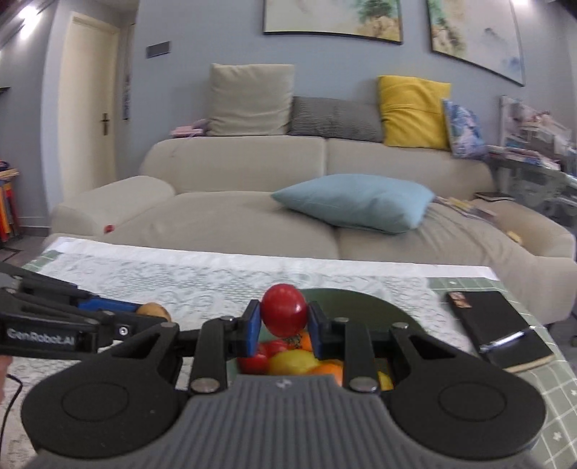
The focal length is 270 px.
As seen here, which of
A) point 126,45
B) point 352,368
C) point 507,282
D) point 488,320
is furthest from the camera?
point 126,45

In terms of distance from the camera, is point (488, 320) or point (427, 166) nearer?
point (488, 320)

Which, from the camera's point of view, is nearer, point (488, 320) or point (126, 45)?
point (488, 320)

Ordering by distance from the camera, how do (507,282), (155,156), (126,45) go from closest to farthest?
(507,282), (155,156), (126,45)

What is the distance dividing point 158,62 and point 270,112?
0.856 metres

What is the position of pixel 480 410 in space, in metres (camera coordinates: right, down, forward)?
(0.041, 0.035, 0.037)

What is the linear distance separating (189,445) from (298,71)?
1.562 metres

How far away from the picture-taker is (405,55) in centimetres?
115.0

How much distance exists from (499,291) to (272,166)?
107.6 cm

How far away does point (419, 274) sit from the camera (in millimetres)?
521

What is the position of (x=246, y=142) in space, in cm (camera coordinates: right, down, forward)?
(-19.2, -49.7, 126.6)

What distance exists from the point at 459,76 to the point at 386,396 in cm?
182.0

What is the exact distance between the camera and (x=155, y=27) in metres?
1.173

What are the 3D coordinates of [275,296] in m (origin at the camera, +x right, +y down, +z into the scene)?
(-0.005, 0.028, 0.143)

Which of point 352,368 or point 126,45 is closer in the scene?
point 352,368

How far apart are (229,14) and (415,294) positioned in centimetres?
168.7

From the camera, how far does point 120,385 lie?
0.049 m

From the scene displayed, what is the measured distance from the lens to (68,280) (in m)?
0.440

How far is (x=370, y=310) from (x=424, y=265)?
0.344 metres

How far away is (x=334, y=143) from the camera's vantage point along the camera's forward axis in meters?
1.246

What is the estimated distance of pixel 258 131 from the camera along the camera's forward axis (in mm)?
1286

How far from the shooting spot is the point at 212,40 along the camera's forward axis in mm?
1211

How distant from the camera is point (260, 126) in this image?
1.279m
